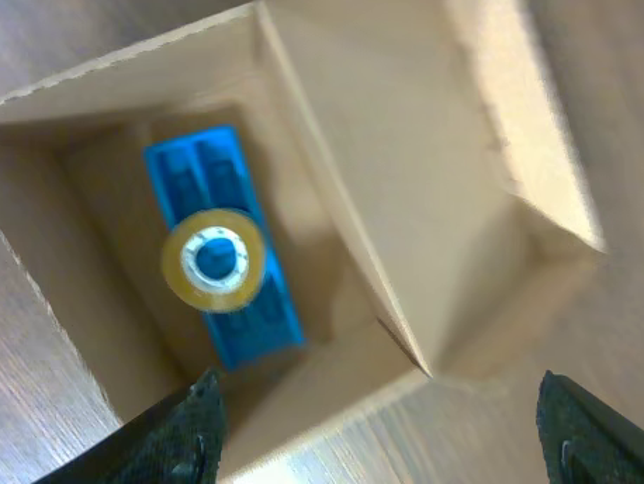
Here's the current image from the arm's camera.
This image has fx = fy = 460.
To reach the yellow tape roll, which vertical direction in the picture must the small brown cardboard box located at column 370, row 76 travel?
Down
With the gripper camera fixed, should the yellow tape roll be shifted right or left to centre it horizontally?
Right
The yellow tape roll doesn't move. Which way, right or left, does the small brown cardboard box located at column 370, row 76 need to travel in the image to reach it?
Left
